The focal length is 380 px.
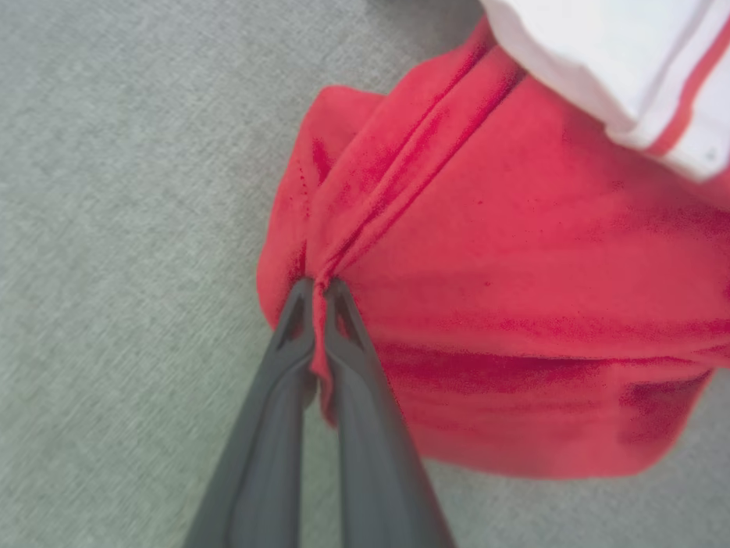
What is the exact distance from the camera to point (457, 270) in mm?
106

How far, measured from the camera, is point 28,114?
0.401 feet

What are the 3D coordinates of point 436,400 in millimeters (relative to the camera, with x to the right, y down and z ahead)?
(20, 36, 112)

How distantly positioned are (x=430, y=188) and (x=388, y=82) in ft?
0.16

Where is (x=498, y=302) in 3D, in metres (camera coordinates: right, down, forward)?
(0.036, 0.008, 0.109)

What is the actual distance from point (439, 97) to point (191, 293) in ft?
0.31

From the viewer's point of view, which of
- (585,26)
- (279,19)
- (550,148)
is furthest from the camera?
(279,19)

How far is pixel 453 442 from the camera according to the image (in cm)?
11.5

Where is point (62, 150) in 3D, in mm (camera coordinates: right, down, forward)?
(-104, -43, 120)

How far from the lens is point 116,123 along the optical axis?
0.12 m

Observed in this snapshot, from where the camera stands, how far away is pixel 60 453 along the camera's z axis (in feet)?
0.36

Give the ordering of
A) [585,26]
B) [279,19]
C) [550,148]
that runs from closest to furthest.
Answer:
[585,26]
[550,148]
[279,19]

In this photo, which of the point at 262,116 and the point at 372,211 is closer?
the point at 372,211

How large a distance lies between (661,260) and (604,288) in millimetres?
18

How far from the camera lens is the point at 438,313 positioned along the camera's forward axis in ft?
0.36

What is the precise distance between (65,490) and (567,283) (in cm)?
16.1

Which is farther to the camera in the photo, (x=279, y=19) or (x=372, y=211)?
(x=279, y=19)

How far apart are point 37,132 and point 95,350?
0.08m

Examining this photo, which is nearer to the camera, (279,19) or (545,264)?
(545,264)

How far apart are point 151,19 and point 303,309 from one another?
4.93 inches

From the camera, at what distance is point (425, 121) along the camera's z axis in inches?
4.10

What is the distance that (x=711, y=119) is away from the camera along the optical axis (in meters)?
0.08

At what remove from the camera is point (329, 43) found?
0.421ft
